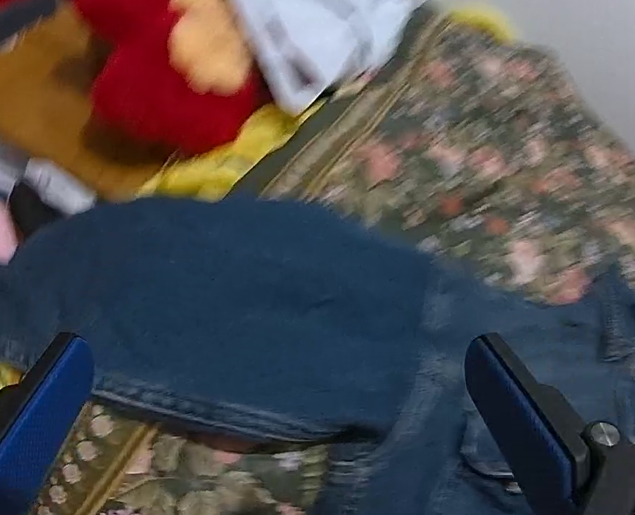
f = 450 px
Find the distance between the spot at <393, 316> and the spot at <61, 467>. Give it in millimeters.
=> 226 millimeters
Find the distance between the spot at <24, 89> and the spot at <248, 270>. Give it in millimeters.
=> 380 millimeters
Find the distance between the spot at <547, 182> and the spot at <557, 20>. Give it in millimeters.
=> 1013 millimeters
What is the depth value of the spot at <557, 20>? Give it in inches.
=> 46.7 inches
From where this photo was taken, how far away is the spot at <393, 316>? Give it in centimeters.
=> 30.1 centimeters
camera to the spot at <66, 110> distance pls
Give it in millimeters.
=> 419 millimeters
